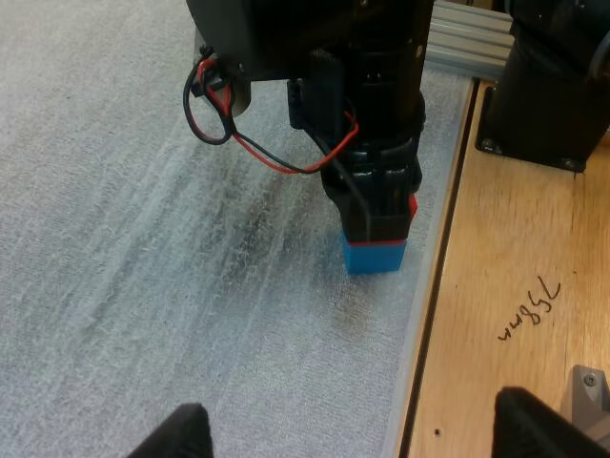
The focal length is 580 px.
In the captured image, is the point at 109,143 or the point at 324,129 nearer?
the point at 324,129

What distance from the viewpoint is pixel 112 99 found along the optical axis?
0.522m

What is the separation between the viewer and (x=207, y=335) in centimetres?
41.9

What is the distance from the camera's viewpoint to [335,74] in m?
0.272

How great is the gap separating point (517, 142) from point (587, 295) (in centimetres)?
13.8

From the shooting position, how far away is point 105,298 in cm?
43.1

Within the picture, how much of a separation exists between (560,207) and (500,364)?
0.488 ft

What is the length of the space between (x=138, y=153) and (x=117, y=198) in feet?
0.155

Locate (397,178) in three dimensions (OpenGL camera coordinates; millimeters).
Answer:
(44, 33, -315)

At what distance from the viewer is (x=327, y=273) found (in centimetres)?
44.7

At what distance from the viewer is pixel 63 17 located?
56.9 cm

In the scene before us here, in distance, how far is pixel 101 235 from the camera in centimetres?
45.6

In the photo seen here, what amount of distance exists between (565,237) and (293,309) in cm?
22.6

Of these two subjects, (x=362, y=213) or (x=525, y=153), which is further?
(x=525, y=153)

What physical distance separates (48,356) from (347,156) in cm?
26.0

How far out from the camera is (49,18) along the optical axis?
0.568 metres

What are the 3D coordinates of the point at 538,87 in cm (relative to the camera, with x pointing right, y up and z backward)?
(16.5, 11.3, -43.6)

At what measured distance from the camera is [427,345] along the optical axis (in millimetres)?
422

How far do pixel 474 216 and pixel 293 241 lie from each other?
14.9 centimetres

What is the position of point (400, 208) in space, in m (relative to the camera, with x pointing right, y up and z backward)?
(0.046, 0.017, -0.323)
